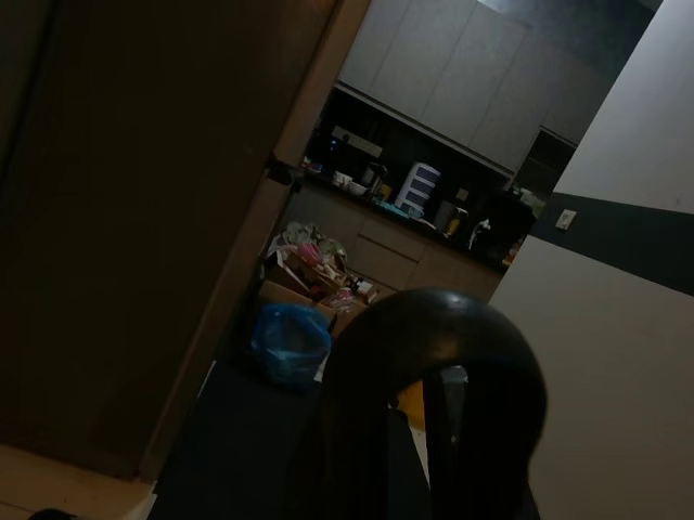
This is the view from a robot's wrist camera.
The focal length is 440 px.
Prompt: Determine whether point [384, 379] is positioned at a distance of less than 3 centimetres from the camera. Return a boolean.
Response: false

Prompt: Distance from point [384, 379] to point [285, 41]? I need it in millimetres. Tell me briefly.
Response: The real-world distance between point [285, 41] and point [384, 379] is approximately 993 millimetres.

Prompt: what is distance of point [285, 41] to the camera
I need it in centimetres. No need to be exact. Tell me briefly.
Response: Measured from the camera, point [285, 41] is 93 centimetres away.

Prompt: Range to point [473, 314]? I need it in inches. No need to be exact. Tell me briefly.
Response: From the viewpoint of this photo, point [473, 314] is 3 inches away.

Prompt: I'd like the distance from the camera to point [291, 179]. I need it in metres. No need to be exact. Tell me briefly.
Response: Relative to the camera, point [291, 179] sits at a depth of 0.99 metres.

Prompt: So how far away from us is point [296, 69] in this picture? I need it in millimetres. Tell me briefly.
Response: The distance from the camera to point [296, 69] is 940 millimetres.

